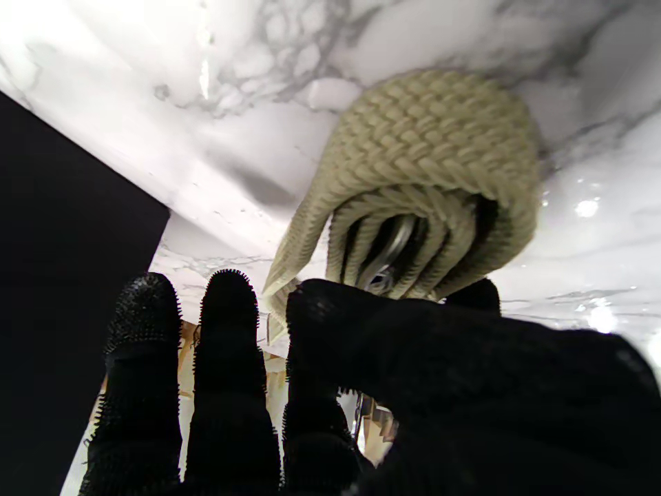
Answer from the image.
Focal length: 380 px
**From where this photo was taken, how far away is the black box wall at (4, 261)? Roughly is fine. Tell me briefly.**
About 13 centimetres.

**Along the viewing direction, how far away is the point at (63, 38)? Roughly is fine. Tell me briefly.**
Roughly 10 centimetres.

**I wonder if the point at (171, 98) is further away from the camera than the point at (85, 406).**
no

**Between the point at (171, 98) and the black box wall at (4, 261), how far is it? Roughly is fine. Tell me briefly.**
Roughly 9 centimetres in a straight line.

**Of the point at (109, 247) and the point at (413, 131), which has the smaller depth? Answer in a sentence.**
The point at (413, 131) is in front.

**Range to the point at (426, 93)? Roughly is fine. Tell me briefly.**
Maybe 8 centimetres.

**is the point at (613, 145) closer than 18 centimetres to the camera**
yes

